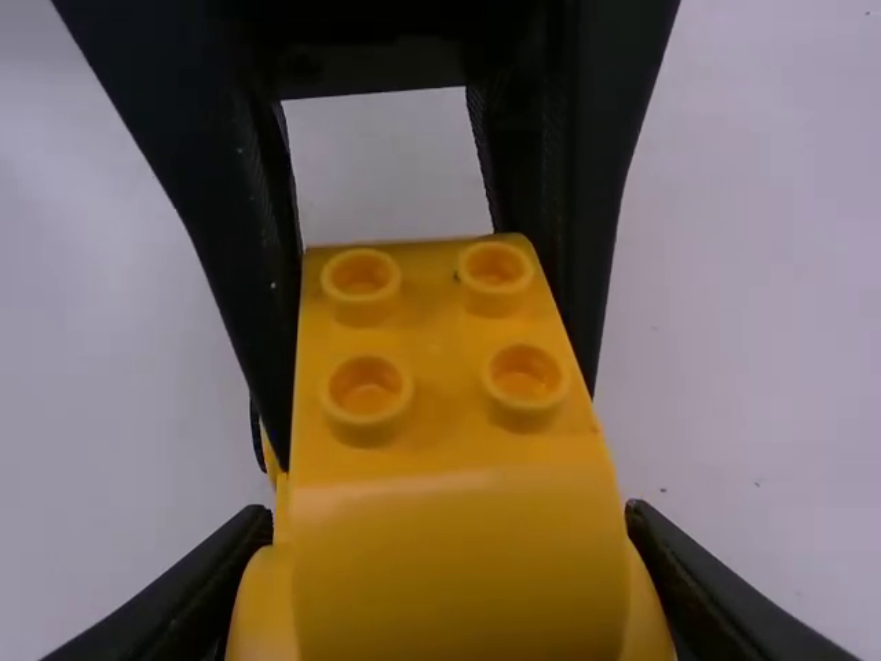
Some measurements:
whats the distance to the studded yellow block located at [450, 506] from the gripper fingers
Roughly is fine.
My estimate: 4 cm.

